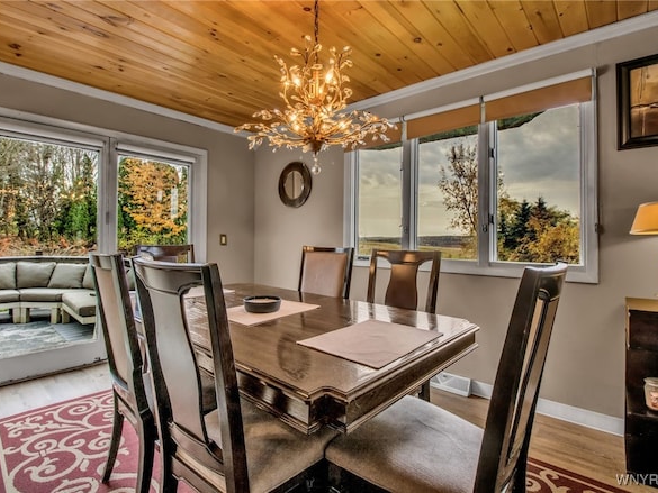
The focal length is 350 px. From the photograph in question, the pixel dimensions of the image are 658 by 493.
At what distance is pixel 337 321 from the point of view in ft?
5.03

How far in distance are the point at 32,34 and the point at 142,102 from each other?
1.11m

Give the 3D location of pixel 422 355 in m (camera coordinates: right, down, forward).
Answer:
(0.30, 0.35, 1.12)

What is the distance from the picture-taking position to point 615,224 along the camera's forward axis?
206 centimetres

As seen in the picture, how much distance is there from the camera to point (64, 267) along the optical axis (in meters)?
2.98

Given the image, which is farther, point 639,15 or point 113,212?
point 113,212

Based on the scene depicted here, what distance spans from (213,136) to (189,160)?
0.42 metres

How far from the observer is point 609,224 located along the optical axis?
2.08 meters

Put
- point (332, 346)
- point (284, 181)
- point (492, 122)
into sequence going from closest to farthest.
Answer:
point (332, 346) → point (492, 122) → point (284, 181)

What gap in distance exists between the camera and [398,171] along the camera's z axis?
3.13 meters

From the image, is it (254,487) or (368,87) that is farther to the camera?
(368,87)

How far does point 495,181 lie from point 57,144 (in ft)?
11.7

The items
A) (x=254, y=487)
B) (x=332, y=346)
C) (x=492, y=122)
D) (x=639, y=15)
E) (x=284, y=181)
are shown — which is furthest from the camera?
(x=284, y=181)

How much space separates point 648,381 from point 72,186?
418 centimetres

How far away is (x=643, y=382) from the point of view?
176 cm

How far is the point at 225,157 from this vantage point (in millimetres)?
4025

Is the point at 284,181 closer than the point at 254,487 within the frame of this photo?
No

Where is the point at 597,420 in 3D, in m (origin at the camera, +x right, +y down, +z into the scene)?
(1.63, 1.06, 2.12)

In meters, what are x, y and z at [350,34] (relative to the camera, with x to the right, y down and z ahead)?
(0.13, -1.32, 2.16)

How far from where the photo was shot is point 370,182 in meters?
3.33

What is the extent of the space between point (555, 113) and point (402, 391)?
2.28 m

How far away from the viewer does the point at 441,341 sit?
1240 mm

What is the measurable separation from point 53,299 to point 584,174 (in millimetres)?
4152
